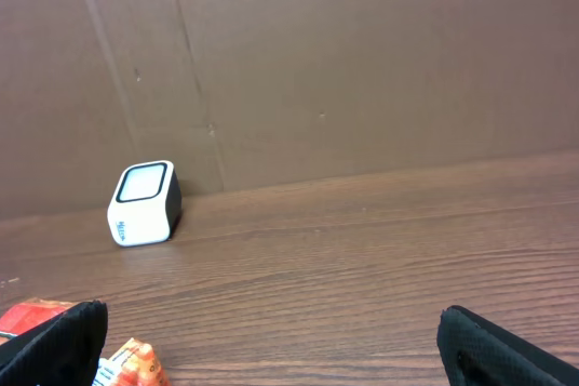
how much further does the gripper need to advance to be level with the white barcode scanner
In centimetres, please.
It's 37.6 centimetres.
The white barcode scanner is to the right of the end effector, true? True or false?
false
